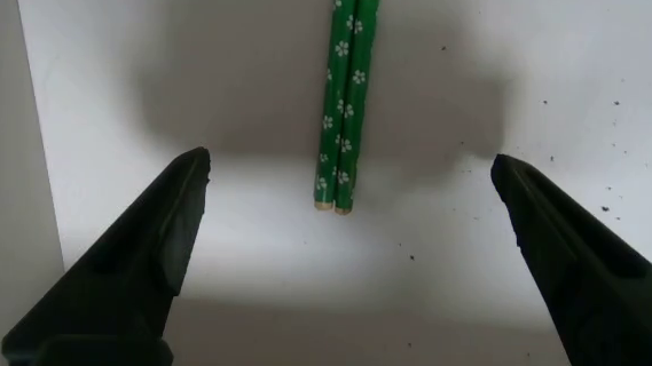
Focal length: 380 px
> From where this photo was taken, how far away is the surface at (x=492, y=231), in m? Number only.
0.149
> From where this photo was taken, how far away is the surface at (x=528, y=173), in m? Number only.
0.107
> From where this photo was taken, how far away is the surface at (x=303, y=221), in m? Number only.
0.148
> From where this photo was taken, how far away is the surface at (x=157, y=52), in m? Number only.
0.122
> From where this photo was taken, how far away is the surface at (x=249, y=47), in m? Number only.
0.121
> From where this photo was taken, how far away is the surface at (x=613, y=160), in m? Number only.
0.137
